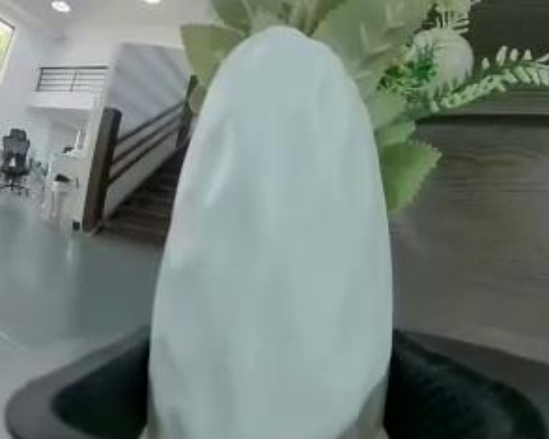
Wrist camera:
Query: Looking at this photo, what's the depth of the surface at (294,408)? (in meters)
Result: about 0.054 m
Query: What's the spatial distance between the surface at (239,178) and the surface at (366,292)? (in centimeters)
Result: about 3.8 cm
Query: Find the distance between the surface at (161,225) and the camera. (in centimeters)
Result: about 255.6 cm
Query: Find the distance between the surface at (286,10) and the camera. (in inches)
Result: about 2.8 in
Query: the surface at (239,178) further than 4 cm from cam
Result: yes
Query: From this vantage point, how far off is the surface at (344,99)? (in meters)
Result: about 0.064 m
